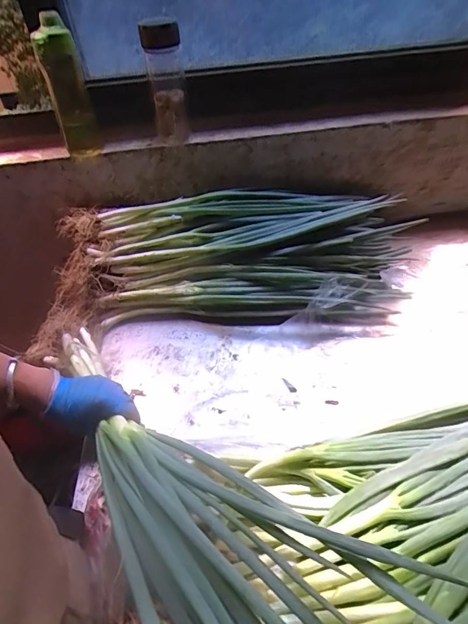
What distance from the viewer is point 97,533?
1.562ft

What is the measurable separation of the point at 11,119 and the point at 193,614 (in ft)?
2.854

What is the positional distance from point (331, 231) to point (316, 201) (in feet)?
0.273

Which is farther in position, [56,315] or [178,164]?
[178,164]

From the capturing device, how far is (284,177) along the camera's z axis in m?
0.836

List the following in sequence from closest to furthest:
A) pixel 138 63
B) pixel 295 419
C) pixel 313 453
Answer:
pixel 313 453
pixel 295 419
pixel 138 63

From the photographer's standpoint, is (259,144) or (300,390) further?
(259,144)

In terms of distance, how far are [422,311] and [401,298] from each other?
0.043 metres

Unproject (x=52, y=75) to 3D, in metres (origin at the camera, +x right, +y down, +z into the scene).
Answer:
(-0.302, -0.393, 0.678)

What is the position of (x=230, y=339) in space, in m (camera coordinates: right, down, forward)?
(-0.007, 0.046, 0.688)

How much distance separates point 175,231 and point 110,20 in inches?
14.72

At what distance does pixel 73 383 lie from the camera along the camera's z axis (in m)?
0.550

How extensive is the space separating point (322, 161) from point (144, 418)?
0.581 meters

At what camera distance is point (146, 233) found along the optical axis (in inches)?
29.46

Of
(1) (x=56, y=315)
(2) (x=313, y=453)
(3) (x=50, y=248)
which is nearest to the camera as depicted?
(2) (x=313, y=453)

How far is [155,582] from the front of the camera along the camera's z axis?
388 millimetres

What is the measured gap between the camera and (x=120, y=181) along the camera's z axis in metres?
0.793

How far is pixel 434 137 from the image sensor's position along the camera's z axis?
0.790 metres

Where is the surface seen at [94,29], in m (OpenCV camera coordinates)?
(-0.247, -0.500, 0.723)

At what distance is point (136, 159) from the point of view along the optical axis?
78.4 cm

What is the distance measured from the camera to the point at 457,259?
793 mm

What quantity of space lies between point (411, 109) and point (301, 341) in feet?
1.764

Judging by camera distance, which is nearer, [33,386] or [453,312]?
[33,386]
